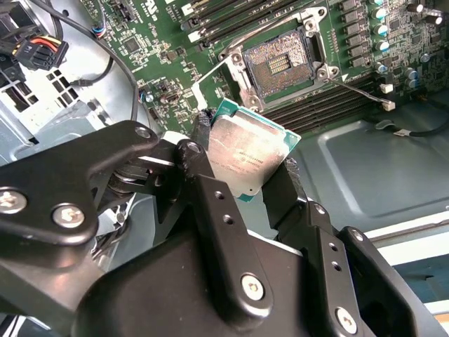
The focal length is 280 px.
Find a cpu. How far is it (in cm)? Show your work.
Pixel: (247, 156)
Endpoints: (209, 134), (275, 170)
Size in pixels = sqrt((275 - 209)^2 + (170 - 134)^2) = 75 px
Real size: about 4.0 cm
Depth = focal length * real size / size in pixels = 280 * 4.0 / 75 = 14.9 cm
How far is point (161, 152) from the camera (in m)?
0.116
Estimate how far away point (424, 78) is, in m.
0.271
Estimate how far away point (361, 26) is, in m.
0.246
